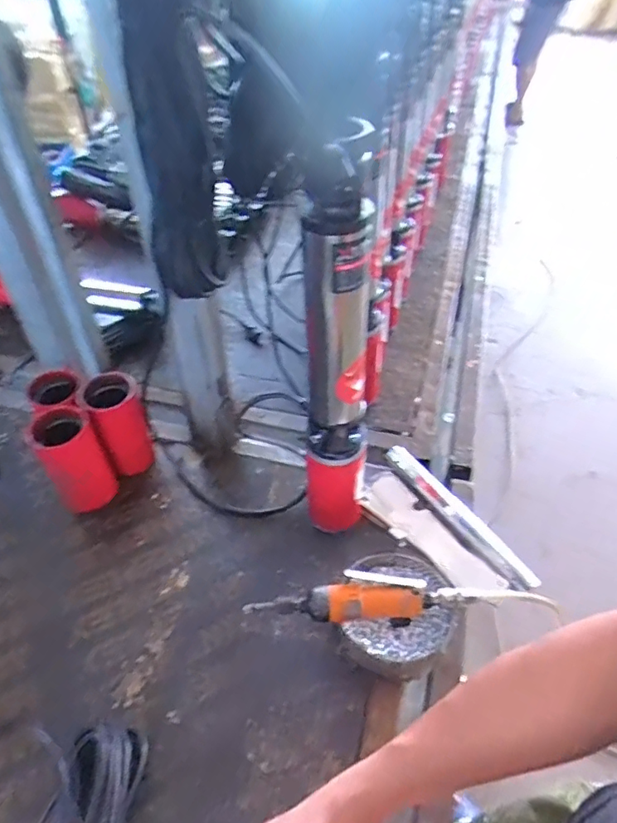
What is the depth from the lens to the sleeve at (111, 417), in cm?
81.5
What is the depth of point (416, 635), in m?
0.631
